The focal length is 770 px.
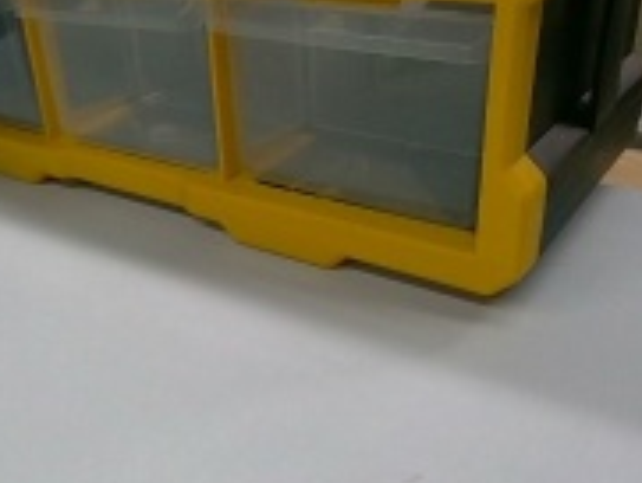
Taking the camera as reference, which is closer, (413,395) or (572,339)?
(413,395)

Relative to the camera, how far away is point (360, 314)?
29.2 cm

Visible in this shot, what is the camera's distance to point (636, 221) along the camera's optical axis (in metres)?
0.346

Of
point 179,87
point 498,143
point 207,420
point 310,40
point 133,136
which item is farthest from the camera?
point 133,136

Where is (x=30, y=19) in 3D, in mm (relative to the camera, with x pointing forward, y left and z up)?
(371, 144, 110)

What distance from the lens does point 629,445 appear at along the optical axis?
0.228m

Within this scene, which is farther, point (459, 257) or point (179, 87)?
point (179, 87)

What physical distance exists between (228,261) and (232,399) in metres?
0.092

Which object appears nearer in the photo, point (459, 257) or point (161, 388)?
point (161, 388)

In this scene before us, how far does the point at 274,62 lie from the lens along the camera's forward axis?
31.0cm

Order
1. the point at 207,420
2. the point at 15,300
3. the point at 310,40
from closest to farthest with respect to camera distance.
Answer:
the point at 207,420 < the point at 310,40 < the point at 15,300

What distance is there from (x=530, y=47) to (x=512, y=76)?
0.010 meters

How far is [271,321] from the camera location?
0.289 meters

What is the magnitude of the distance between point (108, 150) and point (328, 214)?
13.7 centimetres

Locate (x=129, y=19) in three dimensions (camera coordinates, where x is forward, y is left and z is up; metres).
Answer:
(0.326, 0.082, 0.094)

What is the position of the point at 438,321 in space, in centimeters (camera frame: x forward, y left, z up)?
(28.5, -4.1, -2.9)

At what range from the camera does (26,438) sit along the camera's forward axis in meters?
0.234

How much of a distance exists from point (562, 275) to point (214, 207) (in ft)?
0.478

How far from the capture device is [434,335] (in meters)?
0.278

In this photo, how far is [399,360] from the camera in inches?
10.48

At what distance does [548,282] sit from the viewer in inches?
12.09

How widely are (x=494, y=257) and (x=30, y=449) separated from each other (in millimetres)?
168

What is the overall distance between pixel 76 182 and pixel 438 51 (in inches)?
9.23
